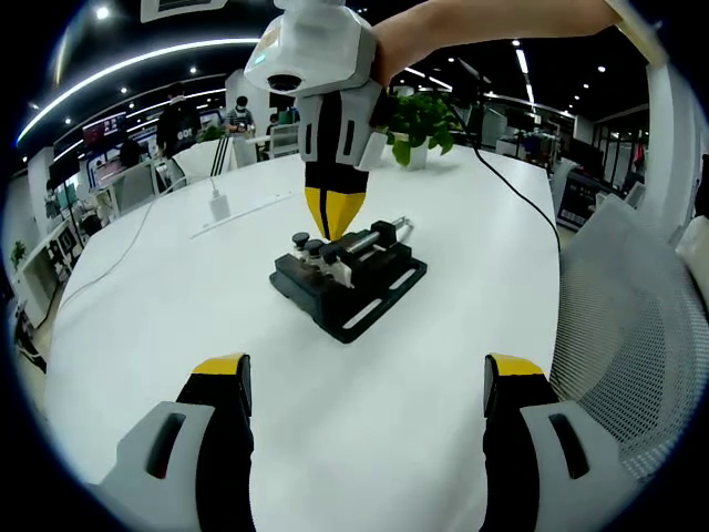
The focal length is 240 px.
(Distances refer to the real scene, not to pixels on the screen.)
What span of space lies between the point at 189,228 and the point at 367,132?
472mm

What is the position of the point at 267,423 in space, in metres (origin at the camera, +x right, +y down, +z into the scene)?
(-0.071, 0.124, 0.134)

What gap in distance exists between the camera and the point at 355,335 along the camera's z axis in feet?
0.675

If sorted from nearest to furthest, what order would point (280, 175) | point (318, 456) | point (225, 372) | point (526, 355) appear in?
1. point (225, 372)
2. point (318, 456)
3. point (526, 355)
4. point (280, 175)

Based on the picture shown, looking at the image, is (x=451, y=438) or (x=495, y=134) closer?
(x=451, y=438)

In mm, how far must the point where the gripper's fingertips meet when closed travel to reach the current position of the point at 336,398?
69

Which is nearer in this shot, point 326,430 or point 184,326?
point 326,430

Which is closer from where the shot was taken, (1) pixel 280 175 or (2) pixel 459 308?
(2) pixel 459 308

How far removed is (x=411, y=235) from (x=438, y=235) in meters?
0.045

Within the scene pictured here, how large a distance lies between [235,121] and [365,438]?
13.672 feet

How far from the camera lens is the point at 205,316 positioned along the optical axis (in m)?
0.219

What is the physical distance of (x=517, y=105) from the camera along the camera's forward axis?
3.924 metres

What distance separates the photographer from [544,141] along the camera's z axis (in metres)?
3.222

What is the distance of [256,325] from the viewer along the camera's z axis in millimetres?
216

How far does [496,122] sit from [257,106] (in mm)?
5449

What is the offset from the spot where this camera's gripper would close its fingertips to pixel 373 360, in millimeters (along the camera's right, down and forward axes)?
(7, 29, 72)

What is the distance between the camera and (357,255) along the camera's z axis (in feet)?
0.878

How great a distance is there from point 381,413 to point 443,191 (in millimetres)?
562

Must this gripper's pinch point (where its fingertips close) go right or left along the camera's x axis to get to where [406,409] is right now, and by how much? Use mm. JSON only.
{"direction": "right", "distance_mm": 30}

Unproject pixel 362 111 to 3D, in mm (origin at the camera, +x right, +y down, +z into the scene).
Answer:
(0, -100, 136)

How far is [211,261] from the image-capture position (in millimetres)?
312

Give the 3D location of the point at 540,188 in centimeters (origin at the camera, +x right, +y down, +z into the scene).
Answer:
(70.9, -27.9, 70.6)

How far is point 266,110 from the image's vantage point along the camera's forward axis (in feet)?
13.447

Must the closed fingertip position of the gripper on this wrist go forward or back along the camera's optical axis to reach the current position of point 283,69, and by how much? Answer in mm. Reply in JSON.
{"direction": "back", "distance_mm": 19}

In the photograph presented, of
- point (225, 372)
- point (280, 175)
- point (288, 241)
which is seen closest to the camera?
point (225, 372)

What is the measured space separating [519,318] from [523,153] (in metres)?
5.106

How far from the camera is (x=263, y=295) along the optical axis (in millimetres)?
253
